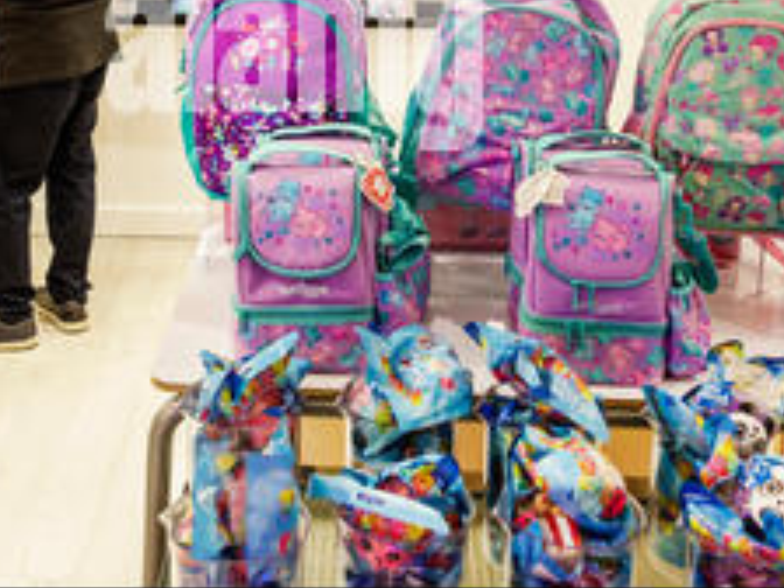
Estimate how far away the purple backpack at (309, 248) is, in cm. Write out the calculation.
Endpoints: (321, 127), (321, 372)
Real size ≈ 40.0 cm
Size in the image = 372 − 127 = 245 px
Focal length ≈ 1410 px
Depth = focal length × real size ÷ size in the image = 1410 × 40.0 ÷ 245 = 230.2 cm
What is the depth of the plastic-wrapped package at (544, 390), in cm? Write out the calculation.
Endpoints: (464, 327), (607, 440)
Real size ≈ 23.0 cm
Size in the image = √((607 − 464)² + (440 − 327)²) = 182 px
Depth = focal length × real size ÷ size in the image = 1410 × 23.0 ÷ 182 = 178.2 cm
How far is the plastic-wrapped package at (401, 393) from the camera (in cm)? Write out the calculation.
Endpoints: (395, 330), (395, 459)
Real size ≈ 16.4 cm
Size in the image = 459 − 330 = 129 px
Depth = focal length × real size ÷ size in the image = 1410 × 16.4 ÷ 129 = 179.3 cm
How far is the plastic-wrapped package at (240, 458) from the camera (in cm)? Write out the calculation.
Endpoints: (264, 345), (252, 584)
Real size ≈ 28.1 cm
Size in the image = √((264 − 252)² + (584 − 345)²) = 239 px
Depth = focal length × real size ÷ size in the image = 1410 × 28.1 ÷ 239 = 165.8 cm
